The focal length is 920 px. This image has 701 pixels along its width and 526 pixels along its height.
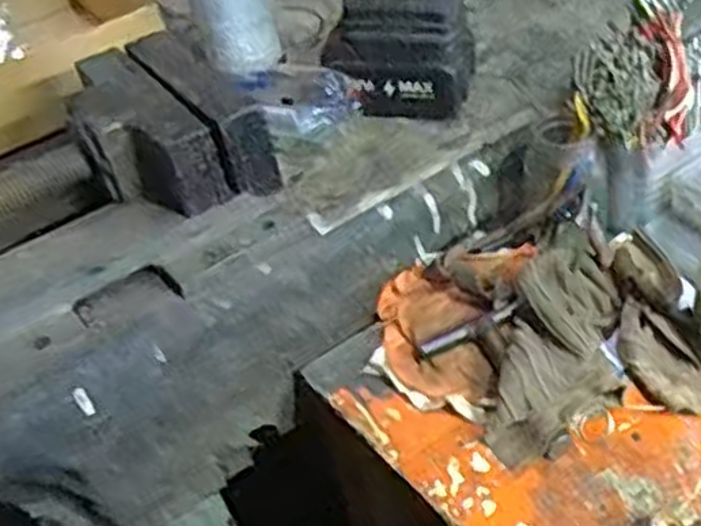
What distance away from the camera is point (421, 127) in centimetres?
73.5

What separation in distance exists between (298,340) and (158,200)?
0.134 metres

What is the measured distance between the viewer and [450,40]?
27.19 inches

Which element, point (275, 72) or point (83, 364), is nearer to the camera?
point (83, 364)

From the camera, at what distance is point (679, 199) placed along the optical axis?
66.6cm

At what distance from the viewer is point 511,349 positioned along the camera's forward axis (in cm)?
60.7

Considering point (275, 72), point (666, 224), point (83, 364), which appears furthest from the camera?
point (275, 72)

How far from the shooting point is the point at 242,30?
773mm

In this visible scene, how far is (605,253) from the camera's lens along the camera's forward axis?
25.30 inches

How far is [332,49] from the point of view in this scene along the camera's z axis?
0.727 metres

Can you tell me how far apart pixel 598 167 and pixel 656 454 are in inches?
8.64

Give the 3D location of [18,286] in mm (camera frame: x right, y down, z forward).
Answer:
(-195, 14, 600)

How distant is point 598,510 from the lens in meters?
0.536

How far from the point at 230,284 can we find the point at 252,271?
17 millimetres

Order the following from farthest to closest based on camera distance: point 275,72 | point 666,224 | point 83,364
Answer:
point 275,72 > point 666,224 > point 83,364

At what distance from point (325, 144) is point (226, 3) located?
14.0 centimetres

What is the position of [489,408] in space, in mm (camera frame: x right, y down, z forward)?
(93, 96, 598)

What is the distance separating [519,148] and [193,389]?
299 mm

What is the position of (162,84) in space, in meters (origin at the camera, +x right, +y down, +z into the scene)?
(-0.122, -0.120, 0.653)

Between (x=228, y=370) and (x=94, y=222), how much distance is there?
12.9 cm

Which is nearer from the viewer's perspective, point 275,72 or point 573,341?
point 573,341

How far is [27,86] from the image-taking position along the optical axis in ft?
2.476
